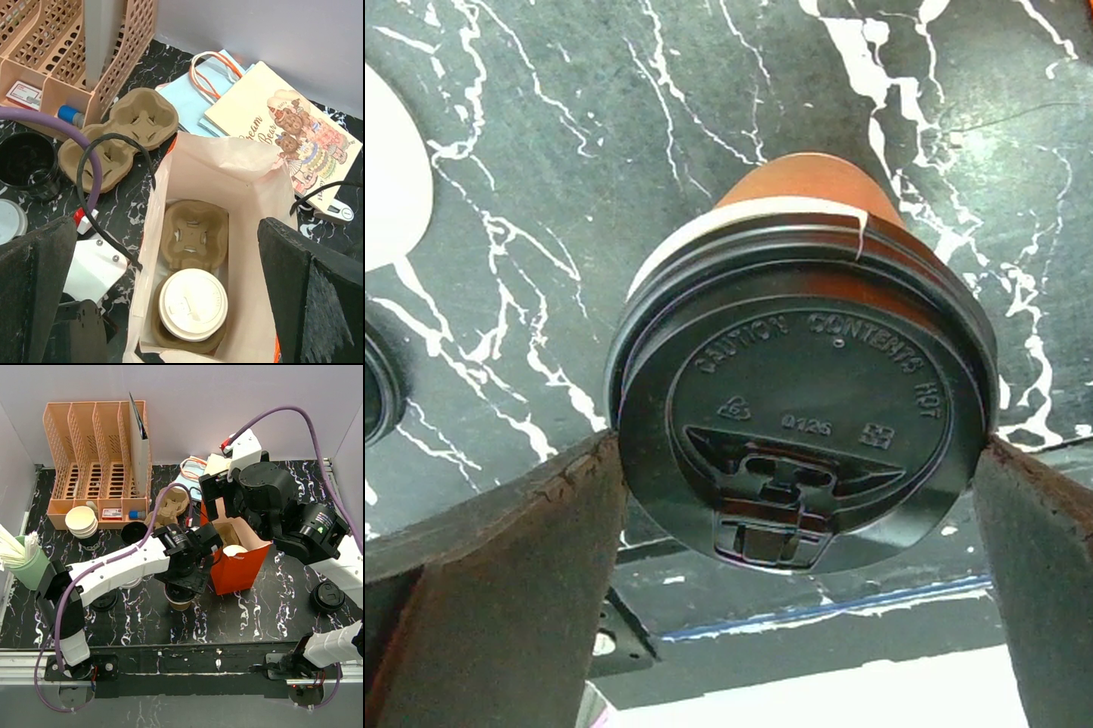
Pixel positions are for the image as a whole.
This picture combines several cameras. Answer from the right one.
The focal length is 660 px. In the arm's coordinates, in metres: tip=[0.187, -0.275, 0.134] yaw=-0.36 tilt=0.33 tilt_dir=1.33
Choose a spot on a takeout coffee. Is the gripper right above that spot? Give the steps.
Takeout coffee: pixel (800, 410)
Spot straight below the gripper: (799, 448)
Error right in the image ≈ 0.001 m
Error up in the image ≈ 0.015 m
Image right, in the arm's axes = (cos(yaw), sin(yaw)) = (cos(-0.36), sin(-0.36)) = (0.936, -0.352)
Image up, in the arm's axes = (-sin(yaw), cos(yaw)) = (0.352, 0.936)
Move = error right × image right + error up × image up = 0.001 × (0.936, -0.352) + 0.015 × (0.352, 0.936) = (0.006, 0.014) m
Goal = tip + move = (0.187, -0.275) + (0.006, 0.014) = (0.193, -0.261) m
Length of the move = √(0.006² + 0.014²) = 0.015 m
Lined up (within 0.02 m)? 0.015 < 0.02, so yes
